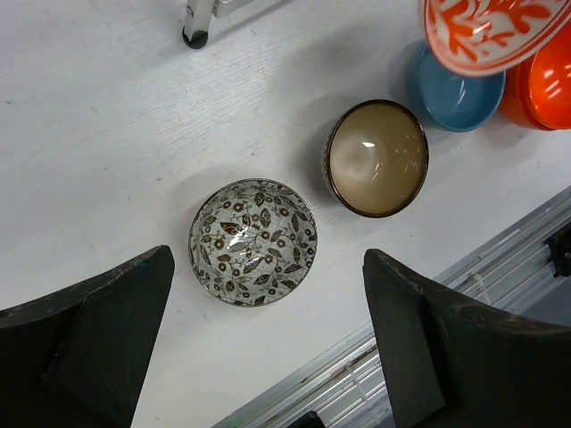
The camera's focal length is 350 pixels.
Prompt: Which is more close to camera, the leaf bowl at pixel (252, 241) or the spot at pixel (433, 153)? Format: JSON
Response: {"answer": "leaf bowl at pixel (252, 241)"}

Prompt: How far does the camera sit from the spot at pixel (24, 412)? Report lengths in mm. Format: JSON
Response: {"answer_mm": 70}

Prompt: depth from camera for the spot at pixel (74, 138)
Report lengths in mm. Format: JSON
Response: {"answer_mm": 309}

Prompt: Which one is more distant from the lens: the spot at pixel (349, 225) or the spot at pixel (507, 25)? Format: JSON
Response: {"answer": "spot at pixel (349, 225)"}

Prompt: Could you estimate how far the spot at pixel (136, 237) is from the camera? Report lengths in mm. Format: JSON
Response: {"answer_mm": 335}

Prompt: what depth is the spot at pixel (401, 303) at
Report lengths in mm. Format: JSON
Response: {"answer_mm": 102}

